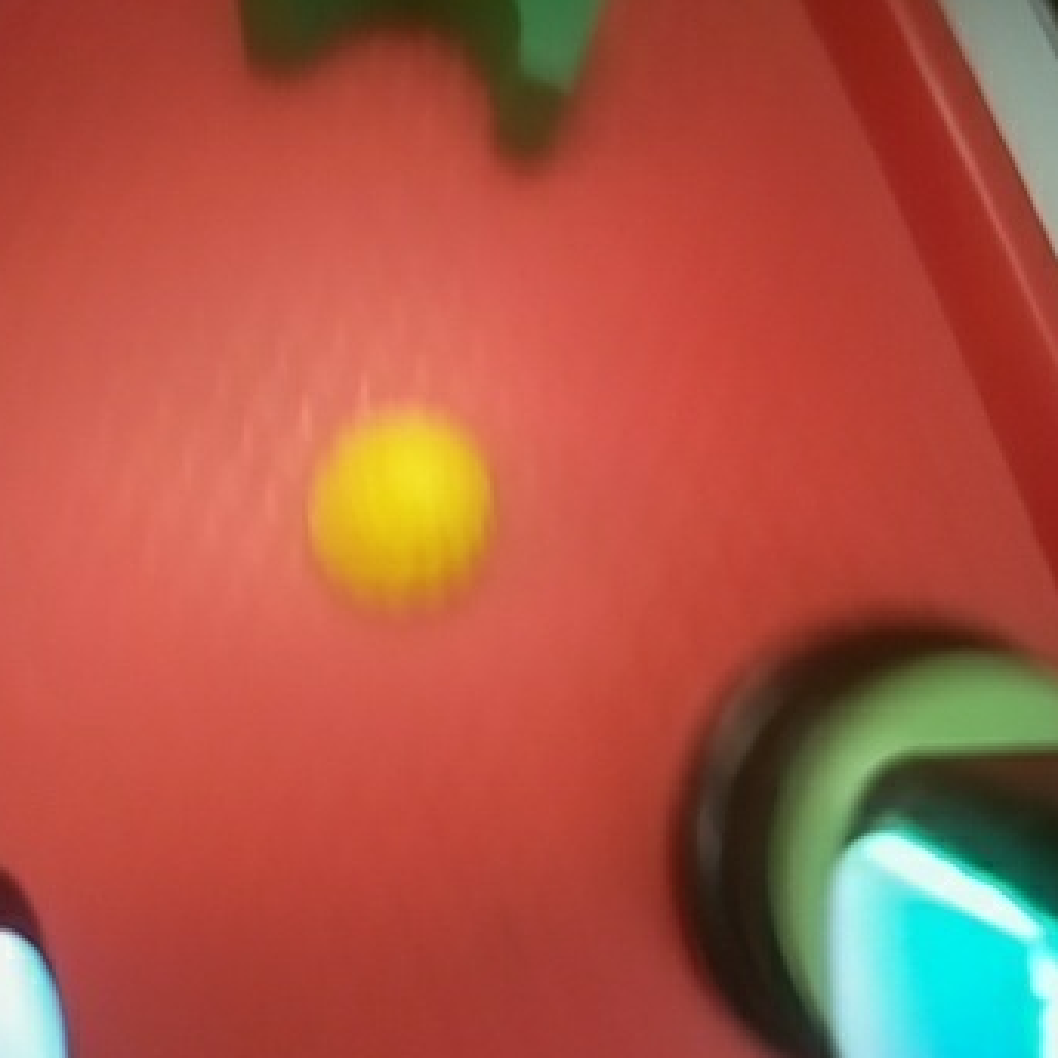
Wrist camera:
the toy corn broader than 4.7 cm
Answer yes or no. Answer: no
